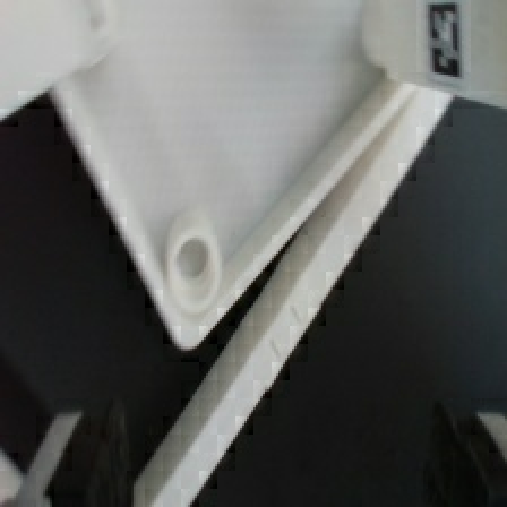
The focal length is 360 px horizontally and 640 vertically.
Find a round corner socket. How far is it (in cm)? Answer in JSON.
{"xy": [193, 254], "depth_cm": 23.6}
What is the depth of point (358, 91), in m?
0.26
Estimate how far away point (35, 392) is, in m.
0.24
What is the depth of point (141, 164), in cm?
22.8
